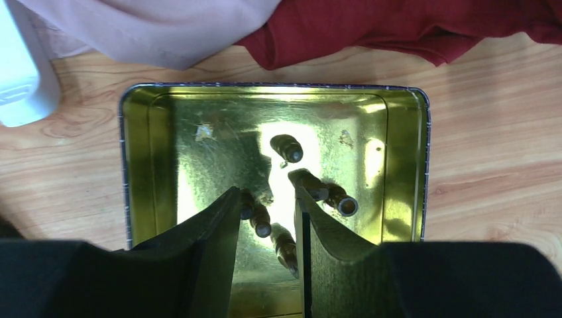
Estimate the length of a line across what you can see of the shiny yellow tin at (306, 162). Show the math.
True span ~ 17.0 cm
Edge pixels: (123, 164), (426, 162)
Span in the image = sqrt((426 - 123)**2 + (164 - 162)**2) = 303 px
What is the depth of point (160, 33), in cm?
15.3
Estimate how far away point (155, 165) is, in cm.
18.1
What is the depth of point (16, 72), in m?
0.159
